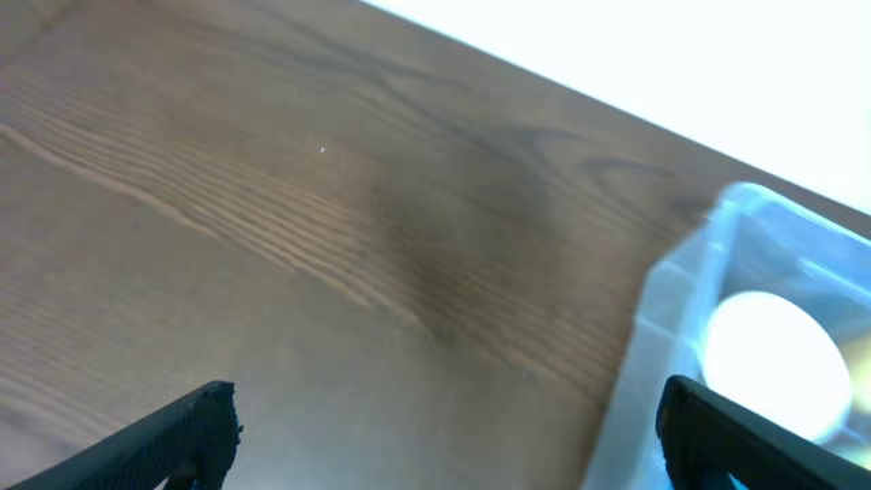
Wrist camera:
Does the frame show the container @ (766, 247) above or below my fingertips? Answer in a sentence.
In the frame, the container @ (766, 247) is above the fingertips.

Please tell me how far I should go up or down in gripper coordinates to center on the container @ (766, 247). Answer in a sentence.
In the tool frame, the vertical correction needed to align with the container @ (766, 247) is 9.3 centimetres down.

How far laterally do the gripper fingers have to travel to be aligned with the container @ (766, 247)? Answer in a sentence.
Relative to the jaws, the side-to-side position of the container @ (766, 247) is 28.1 centimetres right.

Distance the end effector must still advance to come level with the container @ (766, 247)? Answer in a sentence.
To be level with the container @ (766, 247), the gripper must still advance 26.6 centimetres.

